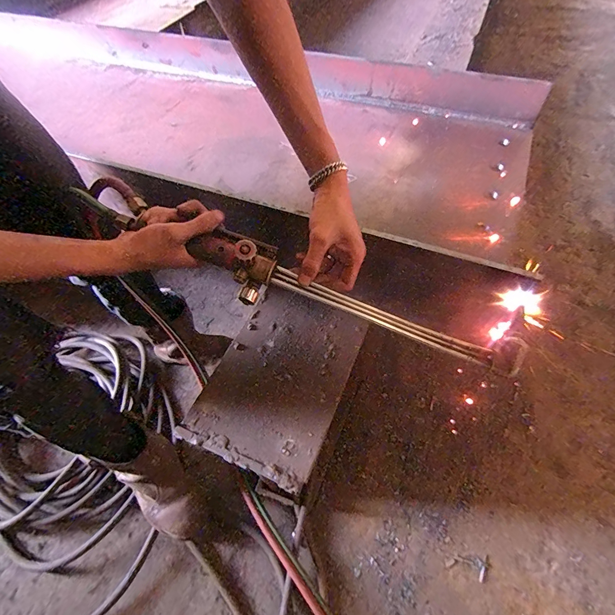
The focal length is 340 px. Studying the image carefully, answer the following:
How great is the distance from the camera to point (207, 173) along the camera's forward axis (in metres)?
0.674

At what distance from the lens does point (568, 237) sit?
3.867ft

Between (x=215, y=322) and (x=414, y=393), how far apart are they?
0.615 meters

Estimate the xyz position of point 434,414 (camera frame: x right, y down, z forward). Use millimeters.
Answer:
(324, 272, 874)

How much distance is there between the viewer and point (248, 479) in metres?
0.767

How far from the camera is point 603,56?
191.2 centimetres

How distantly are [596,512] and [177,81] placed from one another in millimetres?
1442

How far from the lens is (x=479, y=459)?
81.0 cm

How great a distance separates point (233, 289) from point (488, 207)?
0.785m

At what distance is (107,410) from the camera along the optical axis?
0.624 m

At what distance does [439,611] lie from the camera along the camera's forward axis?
0.661m

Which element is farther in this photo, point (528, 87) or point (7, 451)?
point (7, 451)

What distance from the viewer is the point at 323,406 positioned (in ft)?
1.666

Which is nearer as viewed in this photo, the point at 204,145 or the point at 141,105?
the point at 204,145

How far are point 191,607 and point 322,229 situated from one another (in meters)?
0.783

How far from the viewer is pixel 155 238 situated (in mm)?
390

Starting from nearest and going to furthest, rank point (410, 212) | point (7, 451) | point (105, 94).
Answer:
point (410, 212) < point (7, 451) < point (105, 94)

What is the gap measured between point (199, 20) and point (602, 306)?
1.870 metres

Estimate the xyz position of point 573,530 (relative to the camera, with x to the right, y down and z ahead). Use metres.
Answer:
(0.560, 0.469, 0.723)

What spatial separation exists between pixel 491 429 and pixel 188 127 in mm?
1013

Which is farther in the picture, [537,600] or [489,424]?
[489,424]

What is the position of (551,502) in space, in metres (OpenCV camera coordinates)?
(0.536, 0.428, 0.754)

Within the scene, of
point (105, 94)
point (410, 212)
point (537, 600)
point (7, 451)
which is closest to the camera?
point (410, 212)
